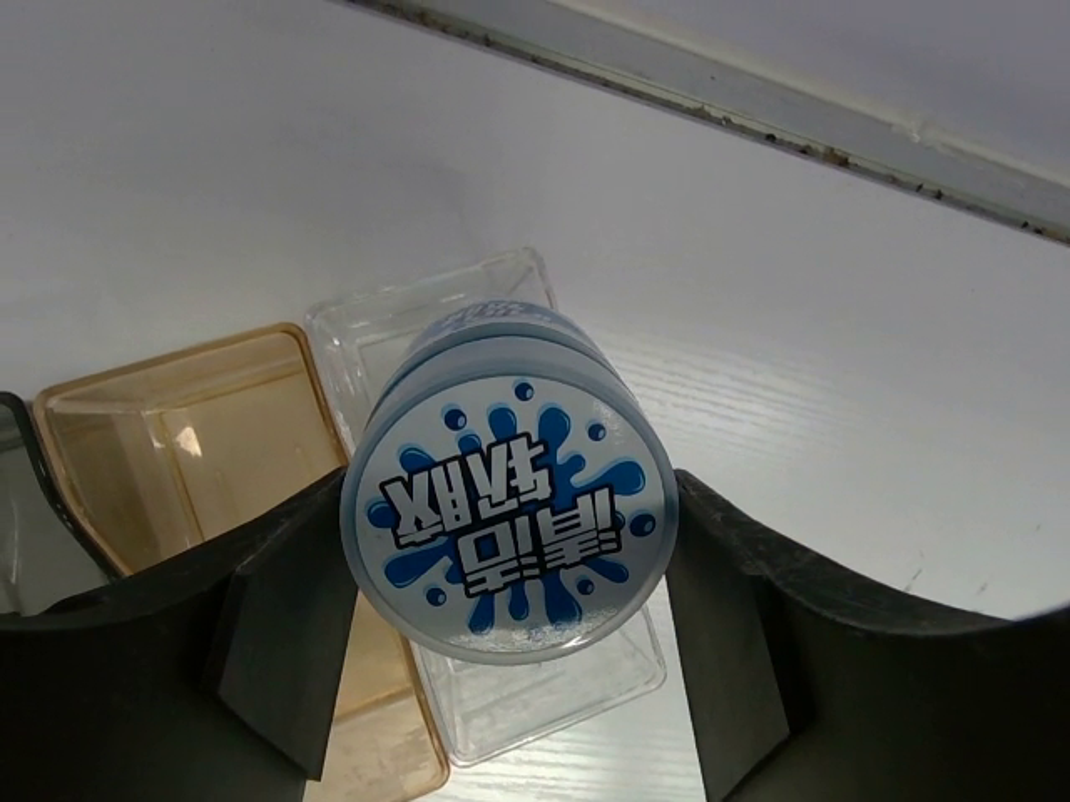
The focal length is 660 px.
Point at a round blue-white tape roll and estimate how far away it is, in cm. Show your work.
Location: (510, 508)
Opposite edges: (362, 587), (644, 420)
Size in pixels = √((644 - 362)² + (587 - 420)²) = 328 px
True size ≈ 6.2 cm
Depth = focal length × true size / size in pixels = 660 × 6.2 / 328 = 12.5 cm
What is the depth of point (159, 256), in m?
0.256
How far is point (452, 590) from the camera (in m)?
0.127
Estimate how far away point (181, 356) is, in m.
0.256
